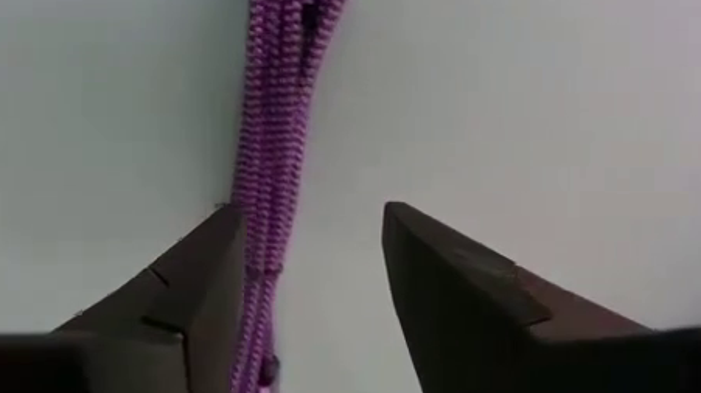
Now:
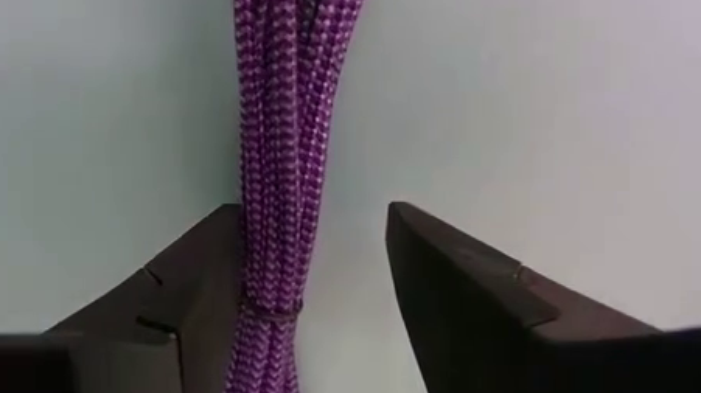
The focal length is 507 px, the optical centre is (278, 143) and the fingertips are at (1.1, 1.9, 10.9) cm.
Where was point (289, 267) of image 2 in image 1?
[278, 238]
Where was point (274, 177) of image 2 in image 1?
[269, 171]
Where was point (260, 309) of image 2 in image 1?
[253, 271]
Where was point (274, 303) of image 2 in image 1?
[264, 266]
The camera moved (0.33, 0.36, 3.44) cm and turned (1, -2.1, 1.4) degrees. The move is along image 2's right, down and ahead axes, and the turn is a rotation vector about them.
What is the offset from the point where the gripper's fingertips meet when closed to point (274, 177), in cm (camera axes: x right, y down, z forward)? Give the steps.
Match in image 1: (269, 171)
Lens distortion: small, but the shift is too small to rely on once the turn is undone
Estimated depth ≈ 10.4 cm
Right of the camera = (x - centre x) * depth / focal length = (274 - 278) * 10.4 / 507 = -0.1 cm
Down from the camera = (y - centre y) * depth / focal length = (177 - 143) * 10.4 / 507 = 0.7 cm
From the fingertips = (right, down, depth) - fingertips = (-0.1, 0.7, 10.4) - (1.1, 1.9, 10.9) = (-1.2, -1.2, -0.5) cm
If I closed now, would that point be between the fingertips? maybe
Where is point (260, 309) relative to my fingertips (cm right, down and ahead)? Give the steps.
Match in image 1: (253, 271)
Lens distortion: small
Without the rotation = (253, 271) rotated by (-1, 2.1, -1.4) degrees = (275, 281)
Shift in y = 281 - 309 = -28 px
Pixels from centre = 281 - 143 = 138 px
Depth = (focal length * move down - pixels from centre * move ahead) / shift = (507 * 0.36 - 138 * 3.44) / (-28) = (182.52 - 474.72) / (-28) = -292.2 / (-28) = 10.4 cm
Right of the camera = (x - centre x) * depth / focal length = (260 - 278) * 10.4 / 507 = -0.4 cm
Down from the camera = (y - centre y) * depth / focal length = (309 - 143) * 10.4 / 507 = 3.4 cm
From the fingertips = (right, down, depth) - fingertips = (-0.4, 3.4, 10.4) - (1.1, 1.9, 10.9) = (-1.5, 1.5, -0.5) cm
If I closed now, would that point be between the fingertips? maybe
